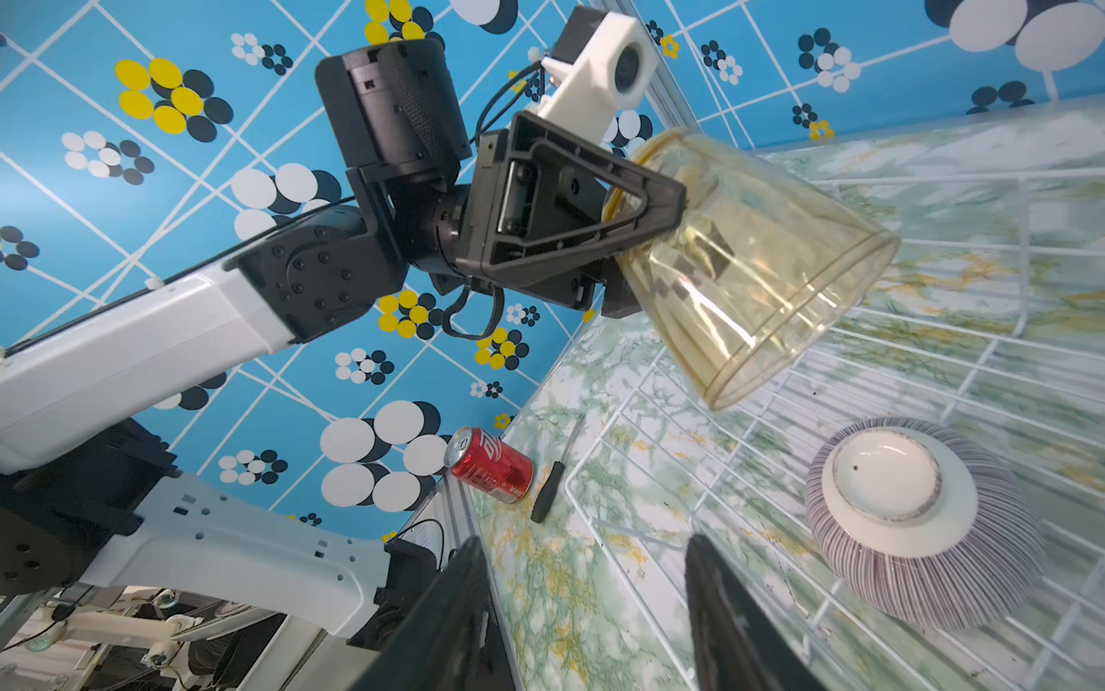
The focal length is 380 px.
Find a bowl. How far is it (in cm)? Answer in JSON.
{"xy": [926, 528], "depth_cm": 19.9}
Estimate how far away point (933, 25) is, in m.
0.399
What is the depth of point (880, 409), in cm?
31.0
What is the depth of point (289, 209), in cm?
53.4
